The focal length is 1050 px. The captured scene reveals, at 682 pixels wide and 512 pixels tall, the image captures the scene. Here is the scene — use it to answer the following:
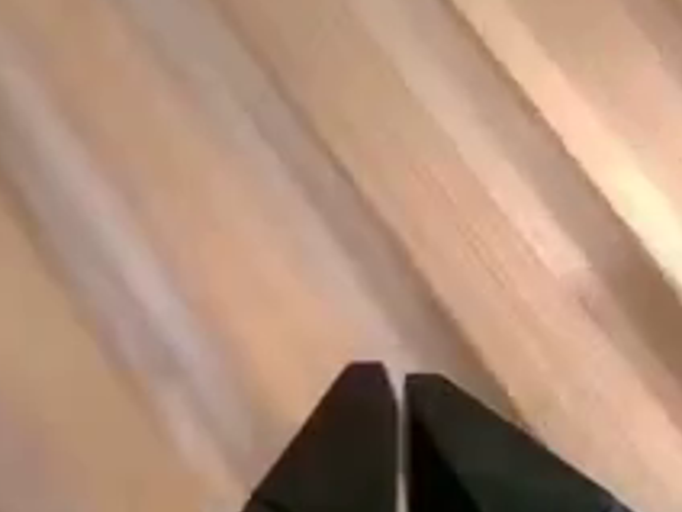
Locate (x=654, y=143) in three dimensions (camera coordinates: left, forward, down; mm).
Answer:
(-45, 148, -16)

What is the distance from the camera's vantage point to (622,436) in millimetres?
139

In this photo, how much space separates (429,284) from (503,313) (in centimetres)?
1.1

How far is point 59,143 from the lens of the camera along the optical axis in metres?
0.146

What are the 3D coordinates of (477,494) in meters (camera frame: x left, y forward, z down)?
(-0.010, 0.077, 0.017)

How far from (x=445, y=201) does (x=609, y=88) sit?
2.9 cm

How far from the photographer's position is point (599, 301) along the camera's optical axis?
14.3 cm

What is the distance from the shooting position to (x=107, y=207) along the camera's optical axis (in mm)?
144

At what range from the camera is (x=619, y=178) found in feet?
0.482

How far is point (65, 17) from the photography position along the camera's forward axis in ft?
0.492

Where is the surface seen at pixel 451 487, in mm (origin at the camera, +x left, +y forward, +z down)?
(-9, 81, 18)

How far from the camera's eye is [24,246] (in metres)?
0.143

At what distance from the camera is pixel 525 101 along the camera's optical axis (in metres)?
0.149

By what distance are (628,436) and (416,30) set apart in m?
0.064

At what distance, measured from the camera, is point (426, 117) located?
5.83 inches

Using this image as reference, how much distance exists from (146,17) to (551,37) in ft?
0.194
